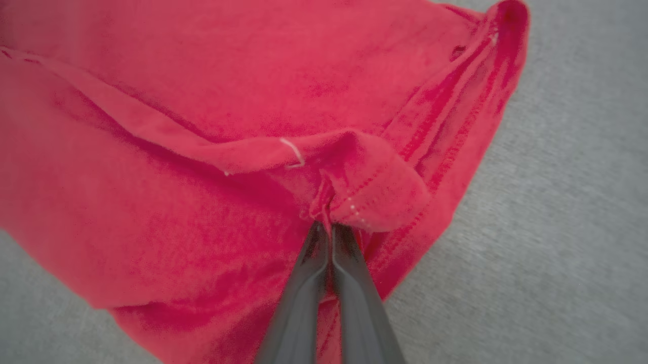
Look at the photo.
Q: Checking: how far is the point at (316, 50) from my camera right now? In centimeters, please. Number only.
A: 12.9
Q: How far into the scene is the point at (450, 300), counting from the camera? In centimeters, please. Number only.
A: 10.4
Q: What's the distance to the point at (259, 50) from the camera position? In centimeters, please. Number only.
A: 13.3
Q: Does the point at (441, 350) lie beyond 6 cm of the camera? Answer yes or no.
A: yes
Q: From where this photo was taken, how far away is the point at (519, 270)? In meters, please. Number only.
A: 0.106
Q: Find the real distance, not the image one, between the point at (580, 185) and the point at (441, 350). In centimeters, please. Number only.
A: 10.0
